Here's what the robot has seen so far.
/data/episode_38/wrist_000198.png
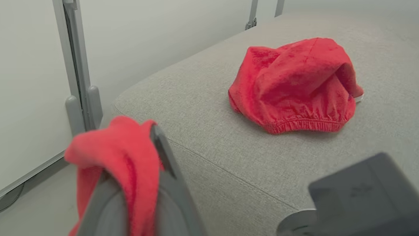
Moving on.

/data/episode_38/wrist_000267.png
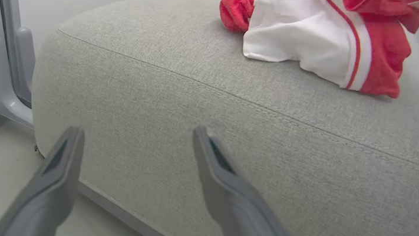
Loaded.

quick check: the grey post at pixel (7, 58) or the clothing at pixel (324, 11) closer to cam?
clothing
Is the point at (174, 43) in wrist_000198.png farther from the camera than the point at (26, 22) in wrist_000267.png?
yes
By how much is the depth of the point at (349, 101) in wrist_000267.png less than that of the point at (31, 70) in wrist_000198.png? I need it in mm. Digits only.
322
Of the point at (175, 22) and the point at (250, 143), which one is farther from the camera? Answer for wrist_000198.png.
point at (175, 22)
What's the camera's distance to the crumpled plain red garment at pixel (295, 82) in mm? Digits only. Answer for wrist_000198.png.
440
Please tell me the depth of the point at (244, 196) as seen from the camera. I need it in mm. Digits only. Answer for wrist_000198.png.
413
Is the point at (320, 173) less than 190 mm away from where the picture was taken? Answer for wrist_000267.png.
no
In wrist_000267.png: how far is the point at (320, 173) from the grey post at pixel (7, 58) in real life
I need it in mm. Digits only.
646
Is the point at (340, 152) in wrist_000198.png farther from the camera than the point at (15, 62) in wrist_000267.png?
no
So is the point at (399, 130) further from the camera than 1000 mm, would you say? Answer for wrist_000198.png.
no
